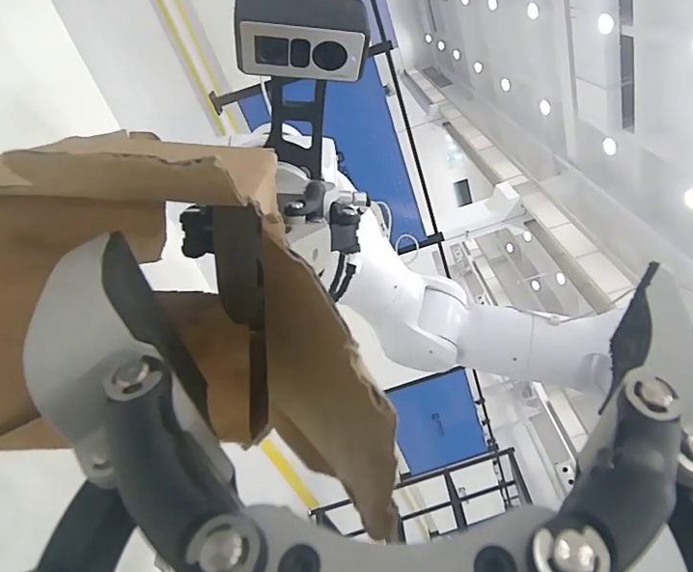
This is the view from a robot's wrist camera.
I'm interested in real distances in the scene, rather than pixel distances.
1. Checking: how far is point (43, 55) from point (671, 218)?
5.51 m
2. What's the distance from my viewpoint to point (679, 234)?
4.45 m
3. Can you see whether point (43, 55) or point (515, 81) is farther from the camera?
Point (515, 81)
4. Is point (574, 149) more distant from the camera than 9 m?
No
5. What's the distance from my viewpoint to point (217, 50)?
2.65 m
